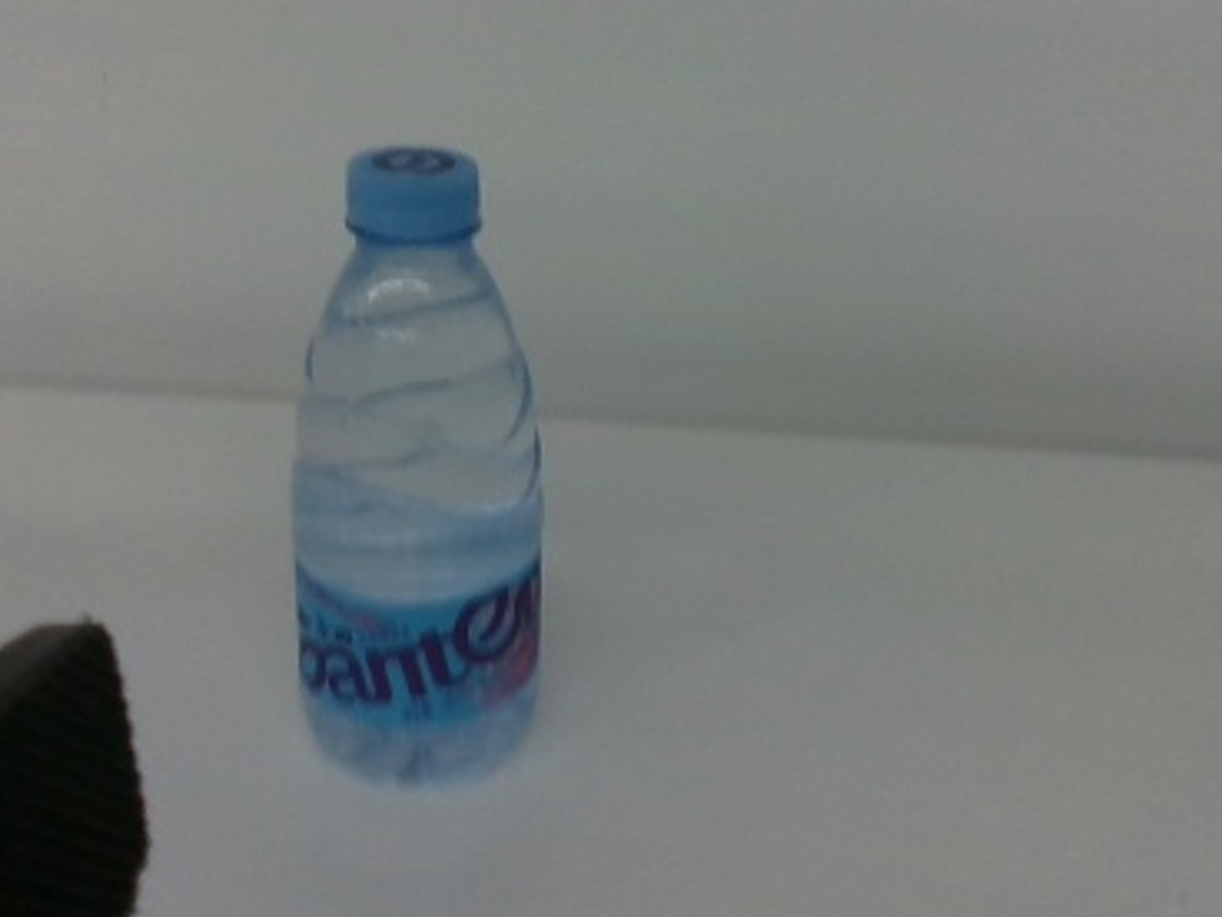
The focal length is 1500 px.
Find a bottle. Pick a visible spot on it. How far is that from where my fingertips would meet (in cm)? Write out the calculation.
Where the fingertips would meet: pixel (748, 741), depth: about 11.9 cm
Bottle: pixel (420, 453), depth: about 36.4 cm
Ahead = object depth - fingertip depth = 36.4 - 11.9 = 24.5 cm
Right of the fingertips: about -6.6 cm
Down from the fingertips: about -0.4 cm
Distance = sqrt(ahead^2 + right^2 + down^2) = sqrt(24.5^2 + (-6.6)^2 + (-0.4)^2) = 25.4 cm
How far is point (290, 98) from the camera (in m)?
0.61
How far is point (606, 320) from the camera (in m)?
0.65
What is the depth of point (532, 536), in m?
0.40
